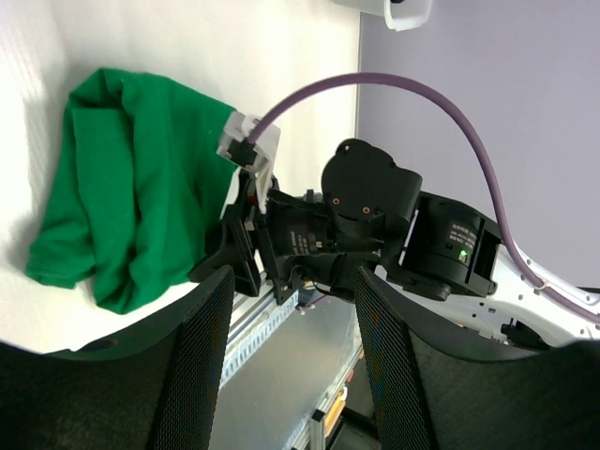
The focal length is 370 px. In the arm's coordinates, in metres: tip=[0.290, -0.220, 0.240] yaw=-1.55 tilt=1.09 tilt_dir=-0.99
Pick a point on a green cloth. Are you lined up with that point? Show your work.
Green cloth: pixel (141, 187)
Going straight down, the gripper lands at: (18, 187)
Error right in the image ≈ 0.060 m
Error up in the image ≈ -0.006 m
Image right, in the arm's axes = (cos(yaw), sin(yaw)) = (cos(-1.55), sin(-1.55)) = (0.021, -1.000)
Image up, in the arm's axes = (-sin(yaw), cos(yaw)) = (1.000, 0.021)
Move = error right × image right + error up × image up = 0.060 × (0.021, -1.000) + (-0.006) × (1.000, 0.021) = (-0.005, -0.060) m
Goal = tip + move = (0.290, -0.220) + (-0.005, -0.060) = (0.285, -0.280) m
Length of the move = √((-0.005)² + (-0.060)²) = 0.060 m
Lined up (within 0.02 m)? 0.060 ≥ 0.02, so no
